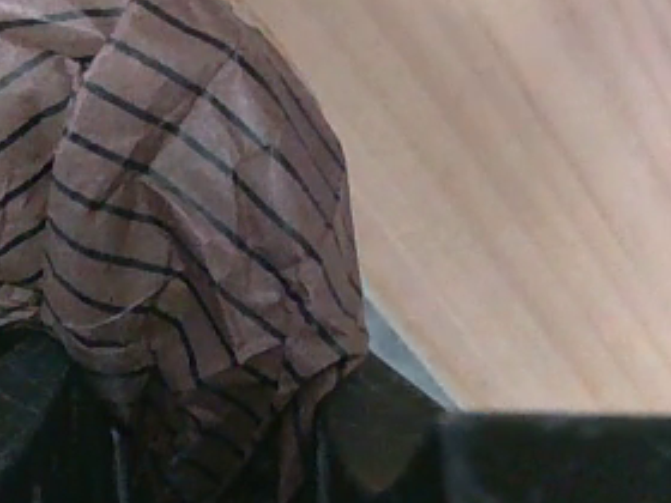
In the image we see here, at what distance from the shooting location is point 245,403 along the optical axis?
0.094 meters

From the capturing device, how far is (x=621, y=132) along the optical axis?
1.040 ft

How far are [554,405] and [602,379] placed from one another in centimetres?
2.1

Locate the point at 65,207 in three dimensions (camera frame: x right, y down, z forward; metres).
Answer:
(-0.027, -0.004, 0.091)

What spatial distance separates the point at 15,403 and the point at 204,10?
4.6cm

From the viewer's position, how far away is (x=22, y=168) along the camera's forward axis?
0.305ft

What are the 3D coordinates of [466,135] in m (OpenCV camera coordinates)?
(0.039, -0.036, 0.290)

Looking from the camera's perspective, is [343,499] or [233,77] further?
[233,77]

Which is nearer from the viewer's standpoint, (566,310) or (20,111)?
(20,111)

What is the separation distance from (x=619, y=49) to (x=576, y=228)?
0.196 feet

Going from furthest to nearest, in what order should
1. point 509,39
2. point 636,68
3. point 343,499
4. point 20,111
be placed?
1. point 636,68
2. point 509,39
3. point 20,111
4. point 343,499

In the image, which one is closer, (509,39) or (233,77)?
(233,77)

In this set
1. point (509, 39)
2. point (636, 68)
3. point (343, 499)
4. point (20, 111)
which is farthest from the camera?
point (636, 68)

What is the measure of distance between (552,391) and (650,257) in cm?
5.8

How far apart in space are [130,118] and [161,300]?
0.019 m

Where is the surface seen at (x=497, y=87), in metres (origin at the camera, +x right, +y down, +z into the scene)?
(0.049, -0.051, 0.291)

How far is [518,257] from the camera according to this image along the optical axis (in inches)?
12.19

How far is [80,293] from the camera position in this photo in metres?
0.094

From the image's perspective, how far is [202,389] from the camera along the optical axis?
0.313 feet

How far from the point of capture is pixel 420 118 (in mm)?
282

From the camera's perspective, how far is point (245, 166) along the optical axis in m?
0.098

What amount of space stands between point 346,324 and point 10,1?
5.0 centimetres

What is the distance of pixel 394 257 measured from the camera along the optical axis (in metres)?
0.289
